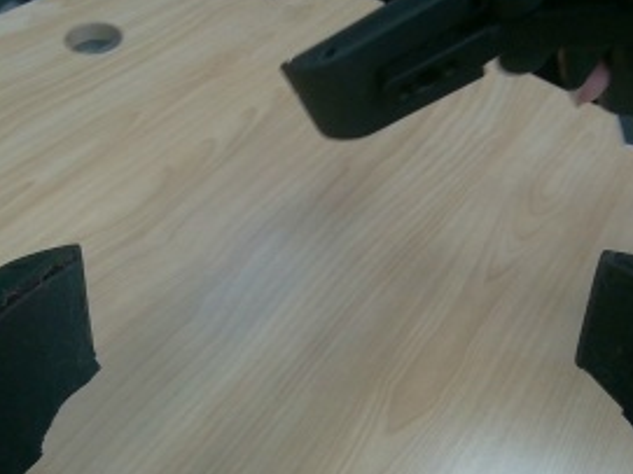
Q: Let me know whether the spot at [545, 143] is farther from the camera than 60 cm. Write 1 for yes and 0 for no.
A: 0
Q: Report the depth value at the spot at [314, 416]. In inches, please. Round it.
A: I'd say 11 in.
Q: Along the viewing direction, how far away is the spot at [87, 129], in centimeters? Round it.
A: Estimated at 38 cm.
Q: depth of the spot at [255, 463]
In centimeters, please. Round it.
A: I'd say 25 cm.
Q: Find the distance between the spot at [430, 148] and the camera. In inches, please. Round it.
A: 16 in from the camera.
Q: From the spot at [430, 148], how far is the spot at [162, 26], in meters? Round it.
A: Estimated: 0.27 m.
